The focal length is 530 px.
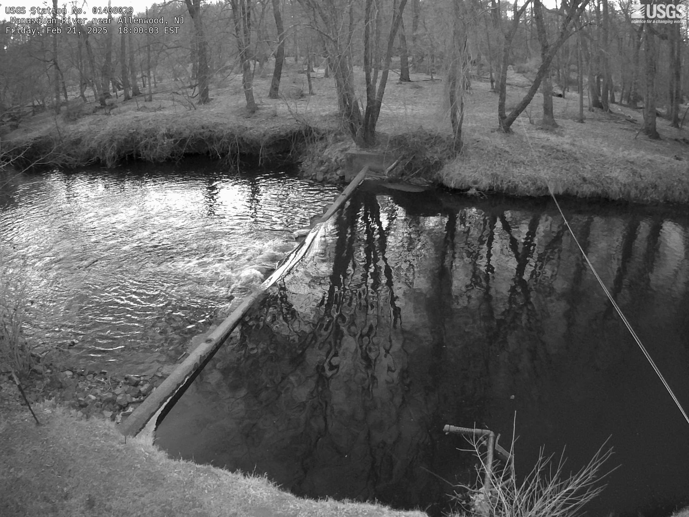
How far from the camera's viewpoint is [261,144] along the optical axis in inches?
733

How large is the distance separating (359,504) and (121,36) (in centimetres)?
2765

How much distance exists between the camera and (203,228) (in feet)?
38.9

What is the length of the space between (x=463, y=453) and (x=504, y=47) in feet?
49.2

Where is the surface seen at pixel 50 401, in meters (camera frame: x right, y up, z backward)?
(-2.98, -1.45, -5.35)

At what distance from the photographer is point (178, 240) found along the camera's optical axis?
36.3ft

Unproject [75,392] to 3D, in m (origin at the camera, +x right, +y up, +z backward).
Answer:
(-2.99, -1.48, -5.87)

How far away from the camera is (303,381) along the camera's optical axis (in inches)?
253

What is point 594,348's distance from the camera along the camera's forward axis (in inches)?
284

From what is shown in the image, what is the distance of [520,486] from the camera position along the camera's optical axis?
484 cm

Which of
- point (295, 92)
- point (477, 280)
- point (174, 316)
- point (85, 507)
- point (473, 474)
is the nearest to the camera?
point (85, 507)

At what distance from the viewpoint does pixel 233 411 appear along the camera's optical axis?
5.89 meters

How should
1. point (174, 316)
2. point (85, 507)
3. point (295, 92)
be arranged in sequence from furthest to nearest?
point (295, 92) → point (174, 316) → point (85, 507)

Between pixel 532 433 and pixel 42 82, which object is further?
pixel 42 82

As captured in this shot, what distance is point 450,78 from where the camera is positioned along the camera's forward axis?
1436 cm

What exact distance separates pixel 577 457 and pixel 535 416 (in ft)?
2.10

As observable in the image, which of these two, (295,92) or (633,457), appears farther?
(295,92)

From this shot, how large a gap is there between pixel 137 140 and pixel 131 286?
1172 cm

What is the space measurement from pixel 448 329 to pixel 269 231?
5.39m

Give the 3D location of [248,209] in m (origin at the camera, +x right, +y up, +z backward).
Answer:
(-2.43, 1.25, -13.40)

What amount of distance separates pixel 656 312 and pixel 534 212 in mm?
5398

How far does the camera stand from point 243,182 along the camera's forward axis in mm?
16172
